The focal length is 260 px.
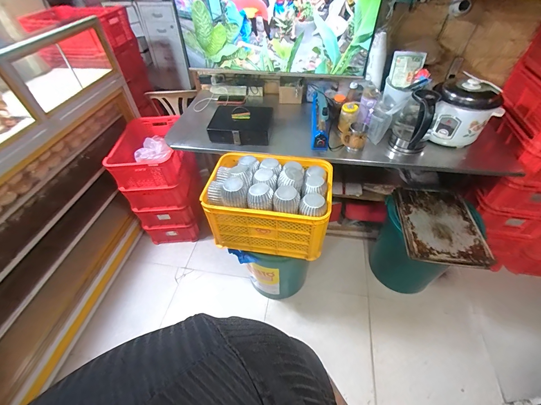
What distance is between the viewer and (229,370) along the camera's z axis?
6.04 inches

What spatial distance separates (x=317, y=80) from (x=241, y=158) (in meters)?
0.595

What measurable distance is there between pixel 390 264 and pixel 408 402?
65.3cm

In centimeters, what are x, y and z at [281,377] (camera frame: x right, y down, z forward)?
(0.7, 11.9, 17.4)

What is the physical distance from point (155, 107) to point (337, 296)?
66.57 inches

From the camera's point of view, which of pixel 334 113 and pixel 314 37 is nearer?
pixel 314 37

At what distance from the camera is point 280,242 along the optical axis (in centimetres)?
108.2

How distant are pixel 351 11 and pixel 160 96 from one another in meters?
1.194

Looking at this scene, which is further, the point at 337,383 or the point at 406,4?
the point at 337,383

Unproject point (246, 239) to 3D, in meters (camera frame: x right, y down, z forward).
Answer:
(-0.106, 0.160, 1.120)

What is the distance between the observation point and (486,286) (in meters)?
1.548

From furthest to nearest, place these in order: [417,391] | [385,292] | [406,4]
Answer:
[385,292], [417,391], [406,4]

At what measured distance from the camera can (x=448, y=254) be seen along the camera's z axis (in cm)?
109.6

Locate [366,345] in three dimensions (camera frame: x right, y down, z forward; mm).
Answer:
(506, 753, 1346)

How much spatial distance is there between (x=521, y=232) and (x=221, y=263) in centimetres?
164.6

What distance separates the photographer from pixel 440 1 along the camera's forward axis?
40.60 inches

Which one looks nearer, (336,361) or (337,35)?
(337,35)

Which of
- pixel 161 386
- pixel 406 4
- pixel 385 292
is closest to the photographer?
pixel 161 386

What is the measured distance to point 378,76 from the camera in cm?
118.2

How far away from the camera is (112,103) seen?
4.718ft

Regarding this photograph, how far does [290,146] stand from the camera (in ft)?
4.147

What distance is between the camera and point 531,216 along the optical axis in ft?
3.957

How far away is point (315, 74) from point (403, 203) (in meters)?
0.785
